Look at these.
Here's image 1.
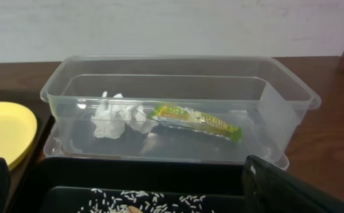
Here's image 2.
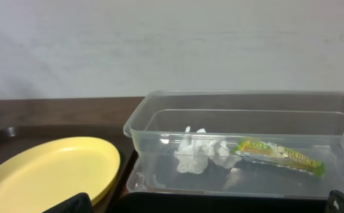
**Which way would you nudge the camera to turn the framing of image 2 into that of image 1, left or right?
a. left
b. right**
b

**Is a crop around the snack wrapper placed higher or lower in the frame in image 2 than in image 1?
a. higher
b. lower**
b

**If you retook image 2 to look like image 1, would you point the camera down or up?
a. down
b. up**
a

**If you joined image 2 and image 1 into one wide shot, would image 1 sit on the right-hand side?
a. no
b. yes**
b

